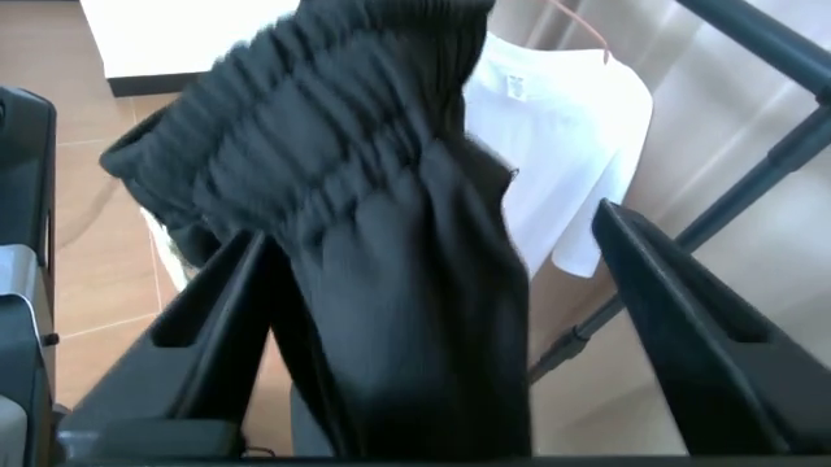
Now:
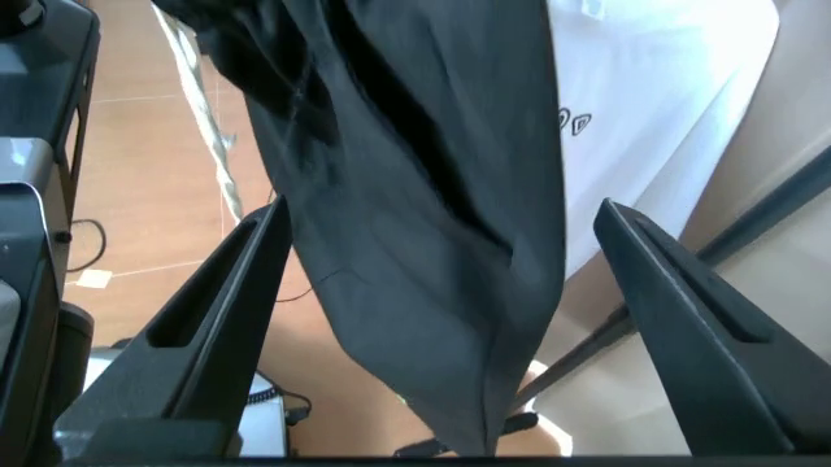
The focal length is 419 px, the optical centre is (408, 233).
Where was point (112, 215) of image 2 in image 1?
hidden
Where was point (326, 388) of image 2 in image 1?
[283, 435]
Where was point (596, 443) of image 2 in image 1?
[543, 449]
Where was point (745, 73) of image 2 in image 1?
[633, 139]
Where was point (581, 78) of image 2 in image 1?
[508, 143]
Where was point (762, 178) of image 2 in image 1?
[654, 213]
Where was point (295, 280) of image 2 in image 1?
hidden
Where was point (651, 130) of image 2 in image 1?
[566, 181]
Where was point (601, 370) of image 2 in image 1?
[542, 383]
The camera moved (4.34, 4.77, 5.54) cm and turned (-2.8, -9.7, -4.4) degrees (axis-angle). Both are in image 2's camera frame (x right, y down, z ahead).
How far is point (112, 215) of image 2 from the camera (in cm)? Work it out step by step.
Match in image 1: hidden, so can't triangulate
Depth by eye: about 129.7 cm
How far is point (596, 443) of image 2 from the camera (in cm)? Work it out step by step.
Match in image 1: (543, 449)
Lens distortion: small
Corrected for the turn = (543, 449) rotated by (2.8, 9.7, 4.4) degrees = (604, 450)
Parallax in x = 604 - 596 = 8 px, too small to triangulate
Depth by eye: about 102.4 cm
